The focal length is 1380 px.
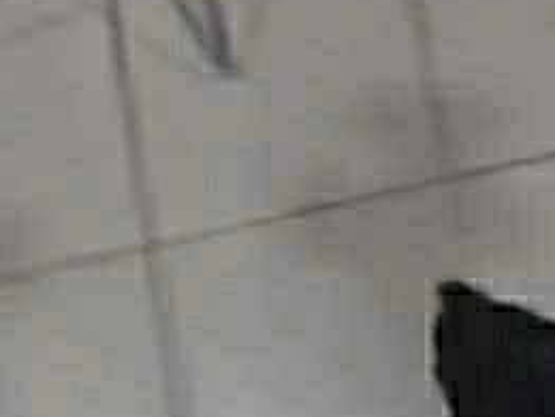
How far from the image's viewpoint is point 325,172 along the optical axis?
1.227m

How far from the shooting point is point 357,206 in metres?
1.213

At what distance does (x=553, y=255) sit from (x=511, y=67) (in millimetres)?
167

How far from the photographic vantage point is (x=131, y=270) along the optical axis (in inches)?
49.92

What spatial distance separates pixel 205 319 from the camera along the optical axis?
123.9 centimetres

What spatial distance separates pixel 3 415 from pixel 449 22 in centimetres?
54.9

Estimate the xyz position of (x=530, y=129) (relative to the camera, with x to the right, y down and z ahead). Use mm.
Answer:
(214, -67, 1177)

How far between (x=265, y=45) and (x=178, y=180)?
0.147 m

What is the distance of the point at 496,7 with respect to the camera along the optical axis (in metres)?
1.201

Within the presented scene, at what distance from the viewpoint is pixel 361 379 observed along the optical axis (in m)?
1.189

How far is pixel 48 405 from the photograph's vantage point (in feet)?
4.181

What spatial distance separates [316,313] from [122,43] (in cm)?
32.0

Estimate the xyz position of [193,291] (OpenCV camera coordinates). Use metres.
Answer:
(-0.077, 0.076, 1.247)

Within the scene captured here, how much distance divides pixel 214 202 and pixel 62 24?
237 mm

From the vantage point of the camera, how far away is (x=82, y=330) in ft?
4.183

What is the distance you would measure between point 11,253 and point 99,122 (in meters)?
0.151

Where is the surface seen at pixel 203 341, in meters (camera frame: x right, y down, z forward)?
(-0.066, 0.120, 1.237)

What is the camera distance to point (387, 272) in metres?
1.195
